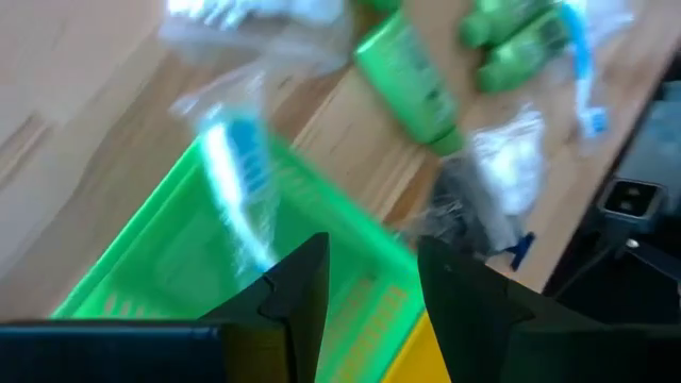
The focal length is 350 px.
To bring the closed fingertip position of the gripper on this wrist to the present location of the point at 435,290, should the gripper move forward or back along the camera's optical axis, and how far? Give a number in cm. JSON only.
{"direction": "back", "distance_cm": 2.0}

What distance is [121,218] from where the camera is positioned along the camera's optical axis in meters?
0.17

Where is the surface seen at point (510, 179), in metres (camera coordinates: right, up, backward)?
(0.129, 0.012, -0.265)

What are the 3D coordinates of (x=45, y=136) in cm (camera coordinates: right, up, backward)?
(-12.9, 2.5, -14.8)

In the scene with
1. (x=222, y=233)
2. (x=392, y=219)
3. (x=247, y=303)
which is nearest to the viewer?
(x=247, y=303)

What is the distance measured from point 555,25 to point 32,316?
0.38 metres

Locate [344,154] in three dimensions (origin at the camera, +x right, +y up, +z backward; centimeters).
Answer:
(0.1, 2.5, -22.1)

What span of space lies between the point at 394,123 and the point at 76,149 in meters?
0.18

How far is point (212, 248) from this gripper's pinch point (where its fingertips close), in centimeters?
11.3

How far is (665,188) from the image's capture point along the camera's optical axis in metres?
0.34

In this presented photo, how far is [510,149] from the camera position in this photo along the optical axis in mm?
262

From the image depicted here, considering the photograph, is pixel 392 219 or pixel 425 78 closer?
pixel 425 78

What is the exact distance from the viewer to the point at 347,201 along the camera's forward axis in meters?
0.17

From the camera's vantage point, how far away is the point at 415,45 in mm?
208

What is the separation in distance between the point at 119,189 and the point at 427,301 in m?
0.15

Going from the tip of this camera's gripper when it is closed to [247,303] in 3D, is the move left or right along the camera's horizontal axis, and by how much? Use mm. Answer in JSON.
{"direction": "left", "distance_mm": 28}

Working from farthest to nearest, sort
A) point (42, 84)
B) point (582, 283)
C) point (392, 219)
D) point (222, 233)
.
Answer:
point (582, 283) > point (392, 219) > point (222, 233) > point (42, 84)

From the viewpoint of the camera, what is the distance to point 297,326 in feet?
0.21

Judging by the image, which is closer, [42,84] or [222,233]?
[42,84]

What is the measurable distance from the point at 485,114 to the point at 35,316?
0.31 meters

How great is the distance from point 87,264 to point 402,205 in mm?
189

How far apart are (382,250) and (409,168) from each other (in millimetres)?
82

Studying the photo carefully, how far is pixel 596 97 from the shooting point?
357mm

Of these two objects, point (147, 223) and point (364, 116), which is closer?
point (147, 223)

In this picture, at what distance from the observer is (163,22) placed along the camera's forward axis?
0.16 m

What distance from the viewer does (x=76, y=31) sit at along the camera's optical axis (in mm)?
147

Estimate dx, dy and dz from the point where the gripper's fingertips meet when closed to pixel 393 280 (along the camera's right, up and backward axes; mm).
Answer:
(21, -33, -100)
